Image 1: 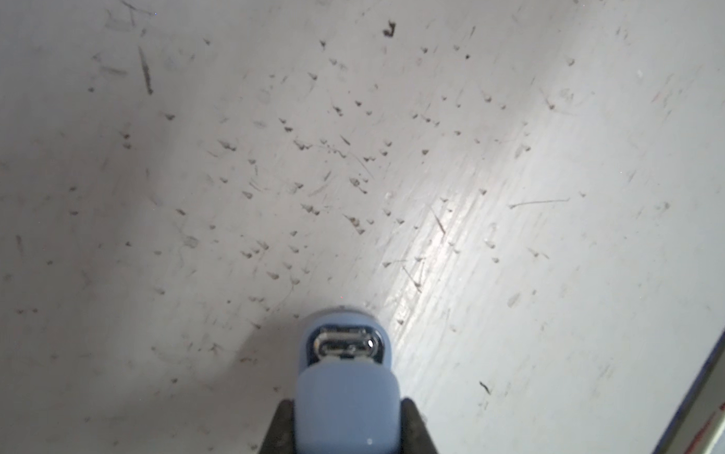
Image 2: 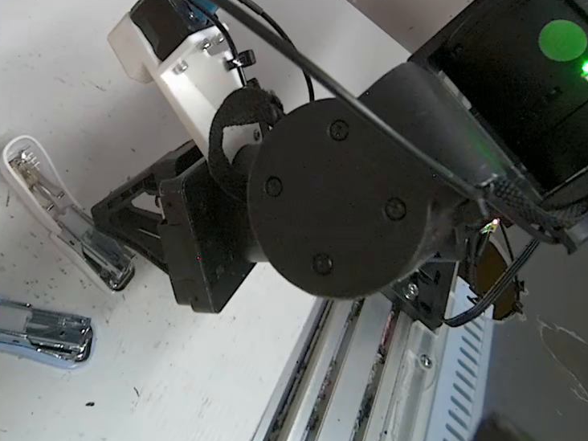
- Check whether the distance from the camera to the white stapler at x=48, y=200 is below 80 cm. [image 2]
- yes
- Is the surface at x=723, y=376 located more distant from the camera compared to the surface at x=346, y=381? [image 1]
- yes
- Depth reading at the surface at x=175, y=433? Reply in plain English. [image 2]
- I'd say 32.6 cm.
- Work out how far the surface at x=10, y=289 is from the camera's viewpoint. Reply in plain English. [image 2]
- I'd estimate 30.5 cm.
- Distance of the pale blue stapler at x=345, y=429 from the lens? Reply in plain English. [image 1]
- Around 7.1 cm.
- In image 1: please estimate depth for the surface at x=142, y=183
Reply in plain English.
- Approximately 9.6 cm.
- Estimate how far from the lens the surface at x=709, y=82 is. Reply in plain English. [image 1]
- It's about 12.0 cm away.
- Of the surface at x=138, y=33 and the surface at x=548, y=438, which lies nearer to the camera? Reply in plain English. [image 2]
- Looks like the surface at x=138, y=33.
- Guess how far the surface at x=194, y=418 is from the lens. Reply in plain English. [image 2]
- About 33.7 cm from the camera.
